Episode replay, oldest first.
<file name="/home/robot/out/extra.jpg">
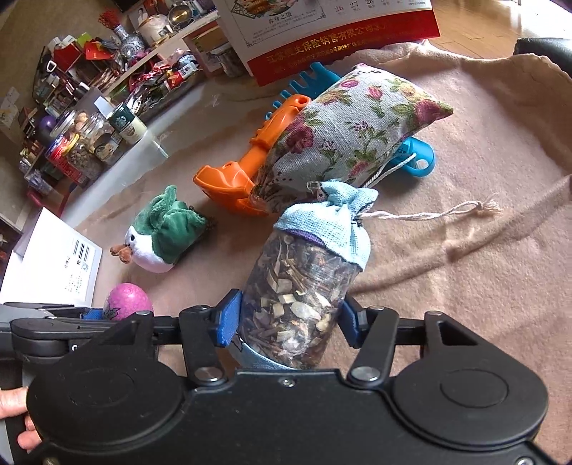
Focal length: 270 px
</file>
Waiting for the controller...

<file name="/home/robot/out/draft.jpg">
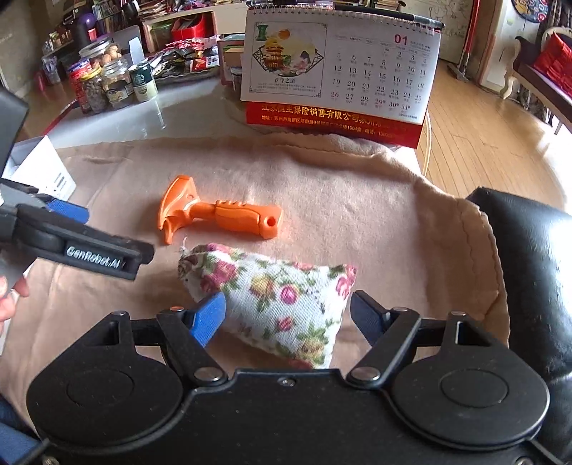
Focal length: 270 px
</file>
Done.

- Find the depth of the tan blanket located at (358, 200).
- 30.3 cm
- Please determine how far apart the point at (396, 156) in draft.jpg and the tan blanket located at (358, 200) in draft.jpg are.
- 9.3 cm
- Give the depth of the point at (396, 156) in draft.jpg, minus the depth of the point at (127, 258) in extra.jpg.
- 12.7 cm
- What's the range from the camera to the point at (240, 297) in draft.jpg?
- 18.6 cm
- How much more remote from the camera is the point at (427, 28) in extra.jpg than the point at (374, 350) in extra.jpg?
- 14.1 cm
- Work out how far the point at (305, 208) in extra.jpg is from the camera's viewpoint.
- 13.1 cm
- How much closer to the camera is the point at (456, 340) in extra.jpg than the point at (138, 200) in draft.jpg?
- 24.6 cm
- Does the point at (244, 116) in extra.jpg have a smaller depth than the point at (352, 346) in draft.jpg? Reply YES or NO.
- NO
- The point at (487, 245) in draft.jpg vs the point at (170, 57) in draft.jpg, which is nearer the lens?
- the point at (487, 245) in draft.jpg
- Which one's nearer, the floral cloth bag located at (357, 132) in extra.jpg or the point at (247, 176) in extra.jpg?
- the floral cloth bag located at (357, 132) in extra.jpg
